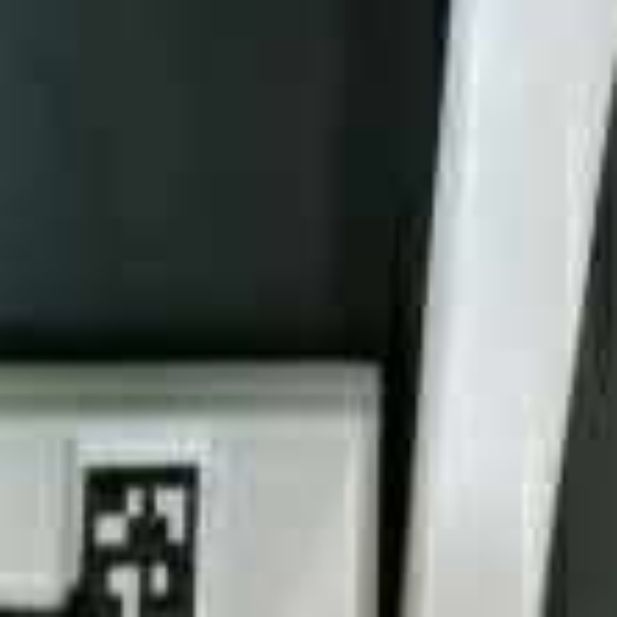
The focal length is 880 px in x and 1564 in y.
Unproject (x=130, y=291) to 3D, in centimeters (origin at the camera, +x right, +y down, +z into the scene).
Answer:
(-3.2, -0.2, 17.0)

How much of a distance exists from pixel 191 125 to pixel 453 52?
1.87 inches

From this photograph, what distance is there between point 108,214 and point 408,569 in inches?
2.62

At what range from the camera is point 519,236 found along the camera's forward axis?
127 millimetres

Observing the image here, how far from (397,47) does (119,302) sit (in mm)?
59

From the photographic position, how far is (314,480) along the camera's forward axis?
0.16m

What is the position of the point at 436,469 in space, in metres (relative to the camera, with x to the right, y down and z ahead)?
(0.020, 0.015, 0.141)

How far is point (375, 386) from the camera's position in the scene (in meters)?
0.17

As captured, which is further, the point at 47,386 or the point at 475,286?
the point at 47,386

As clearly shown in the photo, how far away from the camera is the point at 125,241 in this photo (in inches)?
6.57

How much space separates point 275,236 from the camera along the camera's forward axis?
16.5cm

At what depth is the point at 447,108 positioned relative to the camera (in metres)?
0.14

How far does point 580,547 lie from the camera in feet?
0.60

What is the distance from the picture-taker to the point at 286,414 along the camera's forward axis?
164 millimetres

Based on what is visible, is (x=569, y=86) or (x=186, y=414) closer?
(x=569, y=86)

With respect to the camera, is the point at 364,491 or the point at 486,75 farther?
the point at 364,491

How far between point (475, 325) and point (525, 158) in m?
0.02

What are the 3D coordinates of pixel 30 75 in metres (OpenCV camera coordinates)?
(-0.047, -0.023, 0.159)

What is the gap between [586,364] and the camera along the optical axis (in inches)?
6.66

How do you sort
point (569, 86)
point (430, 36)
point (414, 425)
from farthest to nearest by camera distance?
point (414, 425)
point (430, 36)
point (569, 86)

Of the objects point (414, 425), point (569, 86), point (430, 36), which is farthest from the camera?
point (414, 425)
